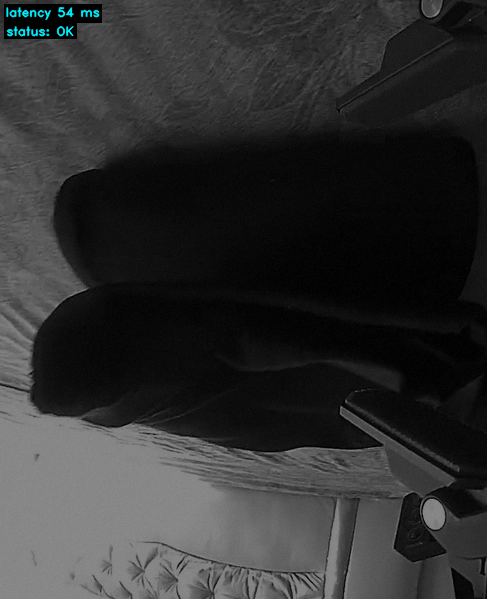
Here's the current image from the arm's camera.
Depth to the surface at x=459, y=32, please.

The camera is 0.066 meters from the surface at x=459, y=32.

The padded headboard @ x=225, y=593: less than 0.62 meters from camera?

No

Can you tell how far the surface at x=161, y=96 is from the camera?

Roughly 0.166 meters.

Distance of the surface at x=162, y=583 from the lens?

1.468 meters or so.

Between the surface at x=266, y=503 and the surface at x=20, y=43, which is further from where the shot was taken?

The surface at x=266, y=503, I'd say.

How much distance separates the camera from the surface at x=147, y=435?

Somewhere near 0.871 meters.

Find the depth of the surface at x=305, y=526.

Maybe 1.345 meters.

